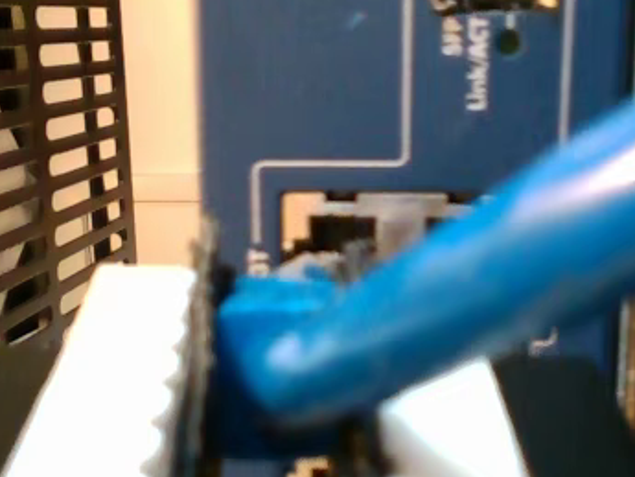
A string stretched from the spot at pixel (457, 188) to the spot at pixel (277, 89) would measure 28 millimetres.
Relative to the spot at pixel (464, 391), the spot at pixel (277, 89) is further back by 61 millimetres.
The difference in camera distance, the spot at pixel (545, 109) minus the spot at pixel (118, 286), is 39 millimetres.
